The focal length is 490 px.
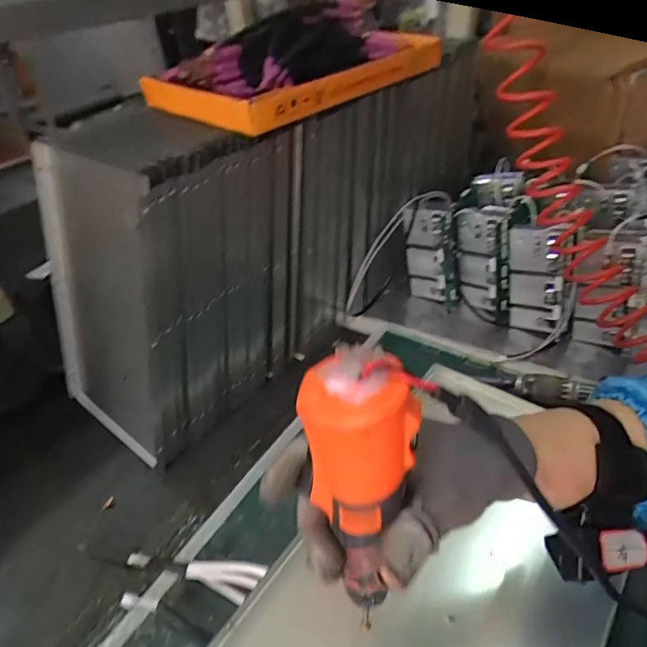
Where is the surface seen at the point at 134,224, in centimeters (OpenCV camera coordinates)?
(-20.1, -10.5, 51.9)

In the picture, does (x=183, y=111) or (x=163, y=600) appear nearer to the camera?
(x=163, y=600)

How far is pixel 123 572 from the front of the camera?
0.571 metres

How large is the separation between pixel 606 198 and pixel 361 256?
44.8 centimetres

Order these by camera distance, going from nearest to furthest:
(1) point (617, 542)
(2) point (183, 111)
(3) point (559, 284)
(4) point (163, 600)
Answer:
(1) point (617, 542) → (4) point (163, 600) → (2) point (183, 111) → (3) point (559, 284)

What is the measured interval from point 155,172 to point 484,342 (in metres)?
0.631

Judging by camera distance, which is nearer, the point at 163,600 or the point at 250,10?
the point at 163,600

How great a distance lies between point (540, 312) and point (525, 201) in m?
0.187

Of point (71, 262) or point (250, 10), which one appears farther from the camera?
point (250, 10)

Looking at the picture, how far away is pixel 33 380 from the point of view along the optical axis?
761mm

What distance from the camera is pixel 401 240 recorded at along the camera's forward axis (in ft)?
2.882

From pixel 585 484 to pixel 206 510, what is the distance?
0.493 meters

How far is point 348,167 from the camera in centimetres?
72.8

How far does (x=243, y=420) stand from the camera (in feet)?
2.345

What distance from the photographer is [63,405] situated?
2.527 ft

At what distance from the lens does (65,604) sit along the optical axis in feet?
1.794

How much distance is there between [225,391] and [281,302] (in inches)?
6.28

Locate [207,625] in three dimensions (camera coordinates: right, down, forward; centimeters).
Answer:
(-12.2, 31.7, 51.3)

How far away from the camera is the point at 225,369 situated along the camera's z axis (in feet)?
2.368

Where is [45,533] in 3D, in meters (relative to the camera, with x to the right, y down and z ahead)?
(-0.353, 0.267, 0.622)

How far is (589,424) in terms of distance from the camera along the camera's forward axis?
0.318 meters

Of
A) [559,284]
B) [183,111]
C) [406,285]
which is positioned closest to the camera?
[183,111]

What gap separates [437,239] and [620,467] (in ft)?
1.931
